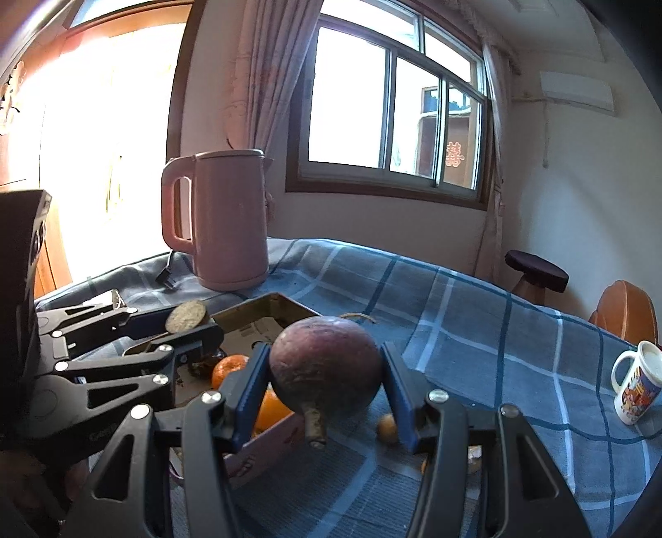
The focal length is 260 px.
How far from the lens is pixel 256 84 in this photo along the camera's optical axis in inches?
29.77

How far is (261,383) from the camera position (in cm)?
9.5

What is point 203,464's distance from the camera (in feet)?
0.148

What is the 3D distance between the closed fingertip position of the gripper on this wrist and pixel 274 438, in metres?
0.076

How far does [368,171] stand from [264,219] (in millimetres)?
1130

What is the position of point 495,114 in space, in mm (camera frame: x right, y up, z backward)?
(1504, 1475, -1440)

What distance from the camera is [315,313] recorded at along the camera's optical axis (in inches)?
10.74

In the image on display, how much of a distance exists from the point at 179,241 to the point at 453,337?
460 mm

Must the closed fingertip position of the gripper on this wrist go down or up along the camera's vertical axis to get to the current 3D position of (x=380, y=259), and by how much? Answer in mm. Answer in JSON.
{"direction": "up", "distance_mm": 77}

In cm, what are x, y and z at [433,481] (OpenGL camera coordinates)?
(2.6, -4.6, -4.1)

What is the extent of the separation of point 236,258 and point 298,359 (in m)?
0.337

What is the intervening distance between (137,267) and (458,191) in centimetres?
214.9

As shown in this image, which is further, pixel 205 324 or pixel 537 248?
pixel 537 248

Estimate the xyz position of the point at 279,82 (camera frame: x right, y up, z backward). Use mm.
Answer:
(-176, 819, -779)

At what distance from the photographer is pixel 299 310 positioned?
0.292 m

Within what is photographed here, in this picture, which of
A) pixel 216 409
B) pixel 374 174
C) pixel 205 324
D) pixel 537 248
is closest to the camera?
pixel 216 409

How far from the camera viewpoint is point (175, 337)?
0.411 ft

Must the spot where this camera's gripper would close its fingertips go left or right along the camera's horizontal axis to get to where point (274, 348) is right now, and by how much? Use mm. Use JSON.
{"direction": "left", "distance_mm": 22}

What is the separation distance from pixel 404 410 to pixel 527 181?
2.706 m

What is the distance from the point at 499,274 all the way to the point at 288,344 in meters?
2.597

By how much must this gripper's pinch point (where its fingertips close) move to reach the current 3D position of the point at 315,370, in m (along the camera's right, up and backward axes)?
(-0.004, 0.004, 0.038)

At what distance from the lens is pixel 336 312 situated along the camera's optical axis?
36.4 cm

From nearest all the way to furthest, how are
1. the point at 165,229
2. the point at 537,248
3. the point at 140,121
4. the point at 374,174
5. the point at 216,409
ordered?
the point at 216,409, the point at 165,229, the point at 140,121, the point at 374,174, the point at 537,248

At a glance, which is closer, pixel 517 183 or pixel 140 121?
pixel 140 121

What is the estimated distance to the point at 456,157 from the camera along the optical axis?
1.721 metres

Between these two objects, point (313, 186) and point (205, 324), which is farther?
point (313, 186)

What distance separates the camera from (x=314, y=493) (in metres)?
0.134
